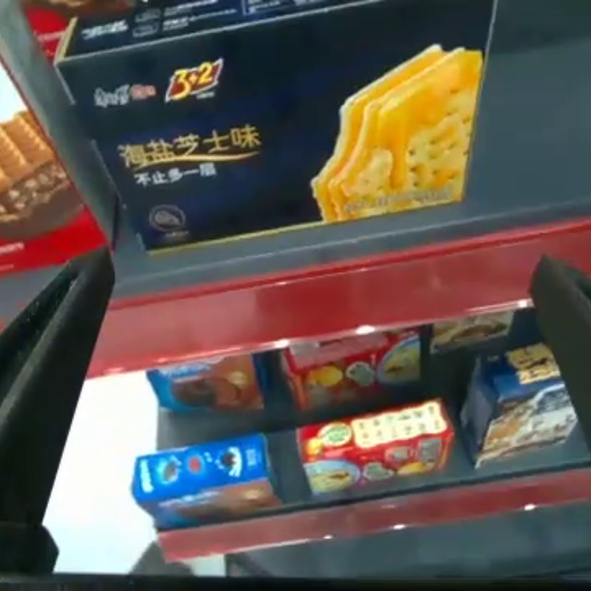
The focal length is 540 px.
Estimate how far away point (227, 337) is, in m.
0.220
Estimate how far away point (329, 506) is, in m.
0.489
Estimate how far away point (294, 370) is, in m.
0.496
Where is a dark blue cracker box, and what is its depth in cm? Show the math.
Position in the image: (201, 483)
Edge pixels: (133, 496), (267, 471)
Apparent size = √((267 − 133)² + (496 − 471)²) = 136 px
Physical size ≈ 11.7 cm
Depth = focal length × physical size / apparent size = 540 × 11.7 / 136 = 46.5 cm
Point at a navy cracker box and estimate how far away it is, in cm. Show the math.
Position in the image: (276, 112)
Edge pixels: (93, 134), (481, 77)
Apparent size = √((481 − 93)² + (134 − 77)²) = 392 px
Physical size ≈ 12.6 cm
Depth = focal length × physical size / apparent size = 540 × 12.6 / 392 = 17.4 cm
